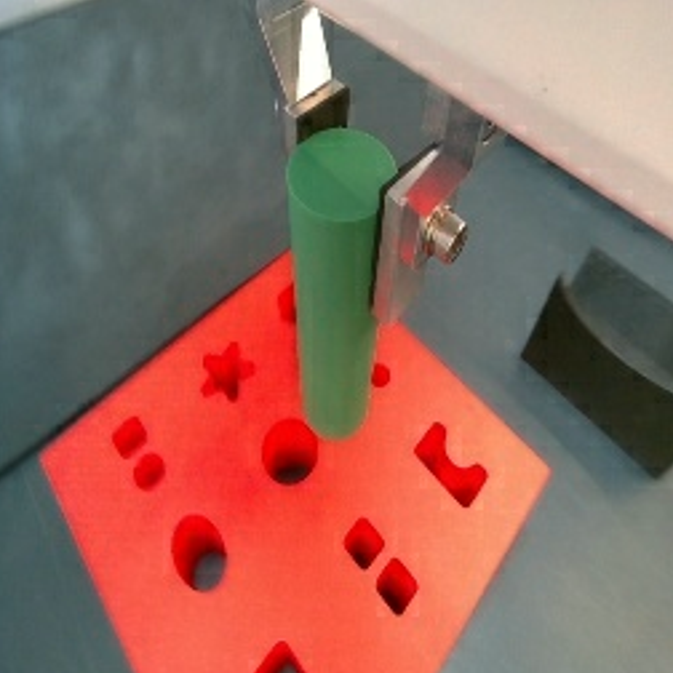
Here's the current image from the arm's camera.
distance the surface at <343, 327> and the surface at <447, 618>
Give it in centimeters.
That's roughly 15.2 cm.
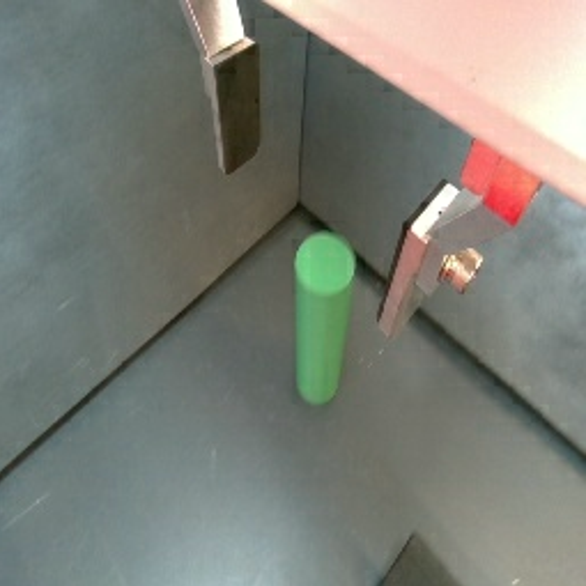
distance the surface at <198, 476> and the surface at <573, 368>
Give it in centimeters.
That's roughly 25.7 cm.
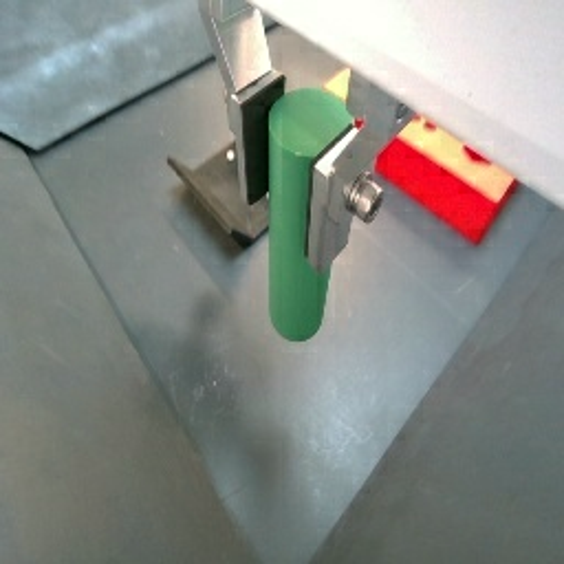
distance the surface at <64, 448> and the surface at <172, 137>
Give it in centimeters.
That's roughly 34.9 cm.
